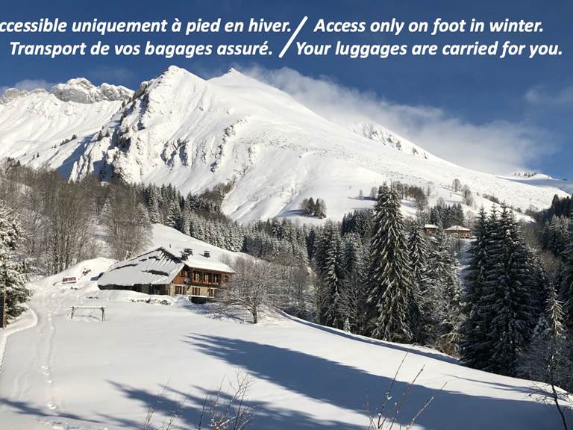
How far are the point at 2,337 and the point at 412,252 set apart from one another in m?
39.2

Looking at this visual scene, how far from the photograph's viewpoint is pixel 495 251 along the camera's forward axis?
31.9 metres

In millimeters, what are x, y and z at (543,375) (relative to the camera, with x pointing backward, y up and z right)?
(-20453, -7590, 12190)

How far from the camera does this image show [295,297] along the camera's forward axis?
68.2 metres

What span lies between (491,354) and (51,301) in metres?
40.1

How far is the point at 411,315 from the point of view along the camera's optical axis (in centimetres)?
4269

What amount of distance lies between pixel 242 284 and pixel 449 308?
68.4 ft

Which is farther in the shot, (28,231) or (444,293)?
(28,231)

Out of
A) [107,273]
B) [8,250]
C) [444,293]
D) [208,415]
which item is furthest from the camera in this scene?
[107,273]

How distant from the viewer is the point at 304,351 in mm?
25500

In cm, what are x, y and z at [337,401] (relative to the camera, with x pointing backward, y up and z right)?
(-1605, -693, 190)

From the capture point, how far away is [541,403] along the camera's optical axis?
15742mm

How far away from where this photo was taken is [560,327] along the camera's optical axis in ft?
93.6

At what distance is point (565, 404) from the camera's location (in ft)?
52.2

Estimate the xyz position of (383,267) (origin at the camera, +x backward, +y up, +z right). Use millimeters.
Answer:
(-40875, -4986, 9229)

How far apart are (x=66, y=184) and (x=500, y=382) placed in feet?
256

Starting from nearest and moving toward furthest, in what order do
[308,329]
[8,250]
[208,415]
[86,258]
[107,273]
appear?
1. [208,415]
2. [8,250]
3. [308,329]
4. [107,273]
5. [86,258]

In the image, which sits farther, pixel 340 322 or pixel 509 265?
pixel 340 322

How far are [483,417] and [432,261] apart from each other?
36615mm

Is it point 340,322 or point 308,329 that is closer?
point 308,329

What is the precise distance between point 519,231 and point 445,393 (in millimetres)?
19123

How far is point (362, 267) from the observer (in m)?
53.2

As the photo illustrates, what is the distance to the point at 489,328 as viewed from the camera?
101 feet
